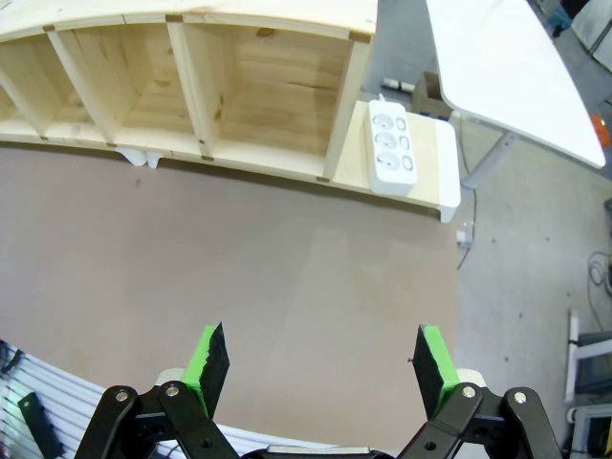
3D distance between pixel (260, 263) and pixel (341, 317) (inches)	6.0
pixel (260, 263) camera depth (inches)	21.4
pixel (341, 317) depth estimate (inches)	20.6
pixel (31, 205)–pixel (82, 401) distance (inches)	16.0
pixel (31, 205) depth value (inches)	21.3
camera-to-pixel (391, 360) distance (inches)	19.8
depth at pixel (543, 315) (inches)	58.8
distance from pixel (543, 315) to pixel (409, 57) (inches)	73.5
